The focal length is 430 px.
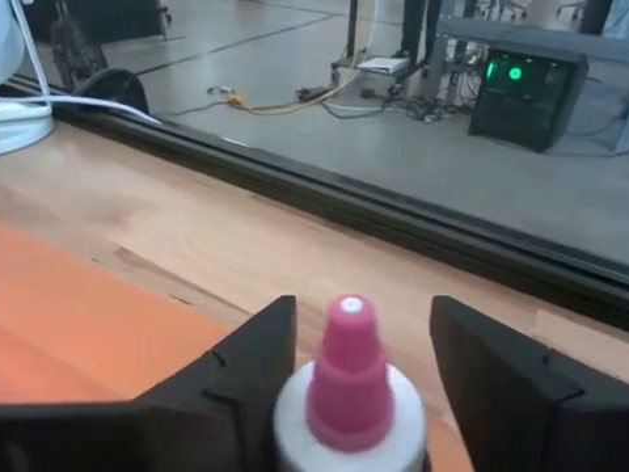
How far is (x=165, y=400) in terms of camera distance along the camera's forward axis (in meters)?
0.058

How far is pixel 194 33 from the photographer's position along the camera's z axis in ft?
12.481

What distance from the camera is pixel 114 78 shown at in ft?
1.344

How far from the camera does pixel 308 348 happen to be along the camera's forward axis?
205 mm

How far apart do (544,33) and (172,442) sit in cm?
265.8

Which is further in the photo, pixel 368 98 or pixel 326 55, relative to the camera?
pixel 326 55

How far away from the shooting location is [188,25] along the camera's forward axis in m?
3.962

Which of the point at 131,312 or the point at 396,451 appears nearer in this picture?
the point at 396,451

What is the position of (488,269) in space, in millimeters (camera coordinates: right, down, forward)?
(101, 19, 244)

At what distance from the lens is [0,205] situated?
0.294m

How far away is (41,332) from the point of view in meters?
0.208

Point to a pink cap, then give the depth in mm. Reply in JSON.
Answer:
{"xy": [349, 380], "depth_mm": 65}

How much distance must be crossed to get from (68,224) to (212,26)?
4203mm

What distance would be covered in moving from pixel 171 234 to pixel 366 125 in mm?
2386

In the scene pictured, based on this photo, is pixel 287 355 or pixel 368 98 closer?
pixel 287 355

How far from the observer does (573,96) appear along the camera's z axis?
7.008ft

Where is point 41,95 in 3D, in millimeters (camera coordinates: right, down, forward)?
(-247, -128, 388)

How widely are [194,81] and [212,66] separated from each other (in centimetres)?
34.8
